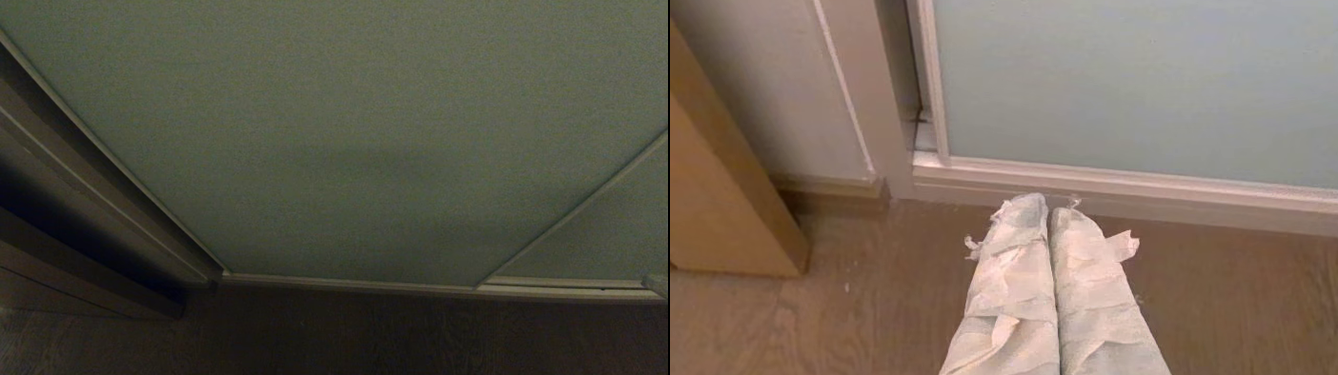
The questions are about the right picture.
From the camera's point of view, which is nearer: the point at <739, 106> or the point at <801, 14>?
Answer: point at <801, 14>
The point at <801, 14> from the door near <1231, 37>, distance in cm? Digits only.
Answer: 37.2
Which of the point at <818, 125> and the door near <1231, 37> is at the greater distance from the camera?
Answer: point at <818, 125>
